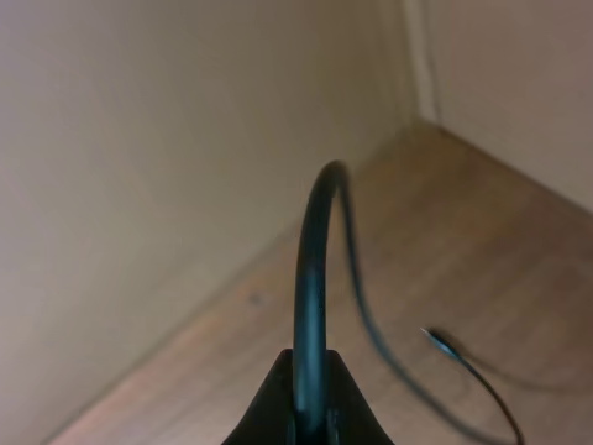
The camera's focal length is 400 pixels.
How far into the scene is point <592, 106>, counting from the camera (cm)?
It's about 33.7 cm away.

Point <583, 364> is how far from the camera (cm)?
37.8 cm or so.

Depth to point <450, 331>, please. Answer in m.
That's 0.442 m.

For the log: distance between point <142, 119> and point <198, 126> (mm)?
About 56 mm apart.

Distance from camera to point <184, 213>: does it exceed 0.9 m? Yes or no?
No.

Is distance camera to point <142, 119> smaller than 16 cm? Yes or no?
No.

